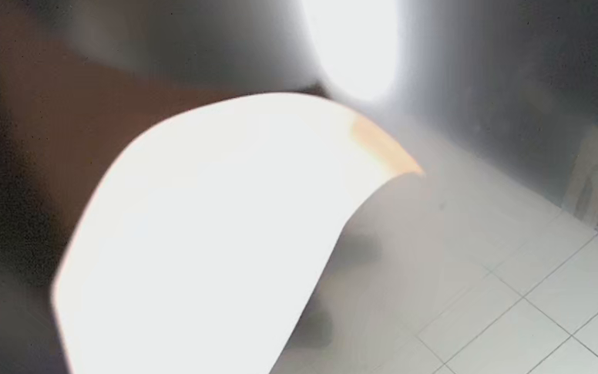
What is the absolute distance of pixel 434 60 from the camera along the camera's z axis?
0.316 feet

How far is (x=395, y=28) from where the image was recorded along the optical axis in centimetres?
8.6

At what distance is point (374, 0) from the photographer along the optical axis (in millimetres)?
80

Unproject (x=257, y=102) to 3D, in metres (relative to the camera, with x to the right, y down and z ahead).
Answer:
(-0.006, -0.012, 0.079)

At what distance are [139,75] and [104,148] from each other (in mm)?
11

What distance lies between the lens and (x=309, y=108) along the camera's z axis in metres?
0.09

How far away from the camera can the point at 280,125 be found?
85 millimetres

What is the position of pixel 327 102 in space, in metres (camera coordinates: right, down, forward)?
(0.004, -0.012, 0.088)

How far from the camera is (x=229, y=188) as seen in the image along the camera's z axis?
0.09 metres

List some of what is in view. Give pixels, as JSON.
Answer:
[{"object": "note", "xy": [183, 265]}]

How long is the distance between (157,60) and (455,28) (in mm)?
51

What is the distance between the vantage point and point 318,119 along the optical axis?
0.292ft

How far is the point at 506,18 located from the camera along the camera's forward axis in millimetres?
100
